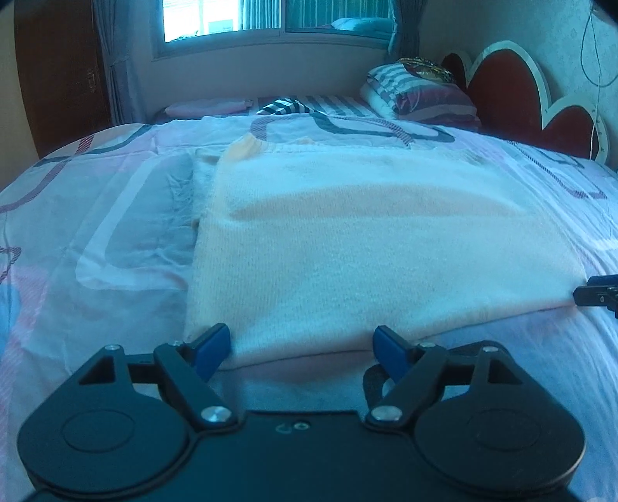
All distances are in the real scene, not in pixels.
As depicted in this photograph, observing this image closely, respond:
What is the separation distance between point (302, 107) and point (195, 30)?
4.892 feet

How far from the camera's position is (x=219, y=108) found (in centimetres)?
144.5

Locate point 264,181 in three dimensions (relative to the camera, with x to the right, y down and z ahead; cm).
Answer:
(-4.1, -6.4, 25.9)

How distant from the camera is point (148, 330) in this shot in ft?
0.488

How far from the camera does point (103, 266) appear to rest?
7.27 inches

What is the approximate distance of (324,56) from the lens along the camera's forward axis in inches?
63.69

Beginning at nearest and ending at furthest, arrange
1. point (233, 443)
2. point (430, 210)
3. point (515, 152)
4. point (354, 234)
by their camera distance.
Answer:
point (233, 443) → point (354, 234) → point (430, 210) → point (515, 152)

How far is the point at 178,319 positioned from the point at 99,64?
2142 mm

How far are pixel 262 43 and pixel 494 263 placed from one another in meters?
1.925

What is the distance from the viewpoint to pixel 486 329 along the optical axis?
0.165 m

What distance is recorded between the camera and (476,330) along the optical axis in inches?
6.47

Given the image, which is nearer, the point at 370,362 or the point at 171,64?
the point at 370,362

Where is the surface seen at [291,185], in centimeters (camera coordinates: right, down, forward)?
(-1.5, -5.9, 25.3)

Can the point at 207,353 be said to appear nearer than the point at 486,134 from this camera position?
Yes

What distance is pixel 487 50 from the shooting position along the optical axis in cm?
115.8

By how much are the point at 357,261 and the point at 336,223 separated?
4.3 cm

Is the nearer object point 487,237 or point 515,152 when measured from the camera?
point 487,237

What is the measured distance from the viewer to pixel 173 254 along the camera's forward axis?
199 mm

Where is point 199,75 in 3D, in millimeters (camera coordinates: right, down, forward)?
(-698, -1153, 1535)

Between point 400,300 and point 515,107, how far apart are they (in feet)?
5.337

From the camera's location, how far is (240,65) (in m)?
1.559

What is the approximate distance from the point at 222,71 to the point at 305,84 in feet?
1.849

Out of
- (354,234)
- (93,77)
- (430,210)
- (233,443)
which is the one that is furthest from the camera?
(93,77)
